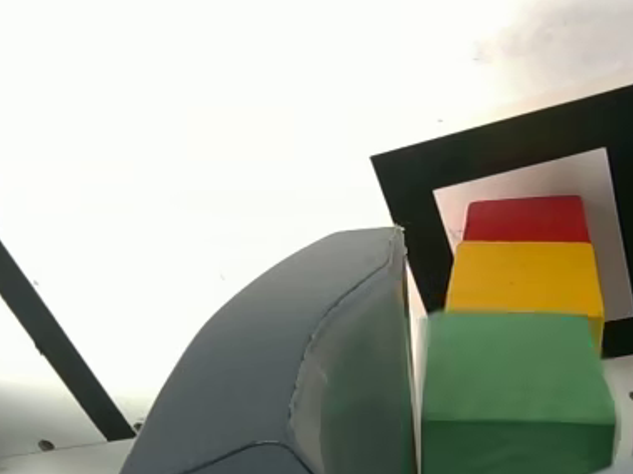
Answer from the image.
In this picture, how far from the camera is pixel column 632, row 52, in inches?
7.8 in
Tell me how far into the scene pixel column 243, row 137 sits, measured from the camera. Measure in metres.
0.248 m
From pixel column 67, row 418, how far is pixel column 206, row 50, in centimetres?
21.4 cm
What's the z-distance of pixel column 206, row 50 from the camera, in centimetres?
23.7 cm
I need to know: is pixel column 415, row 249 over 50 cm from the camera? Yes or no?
no
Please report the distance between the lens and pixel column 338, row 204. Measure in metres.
0.249 m
